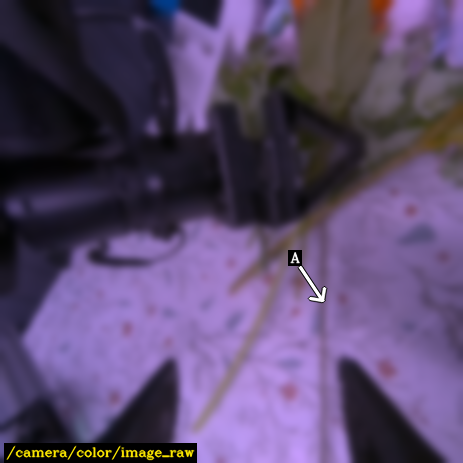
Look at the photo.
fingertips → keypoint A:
173 mm
